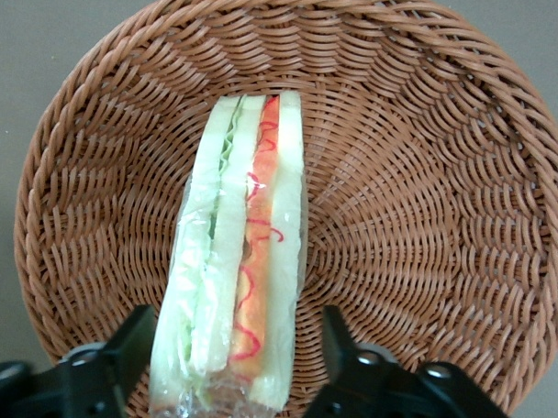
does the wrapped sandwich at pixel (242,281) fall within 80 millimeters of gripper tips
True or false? True.
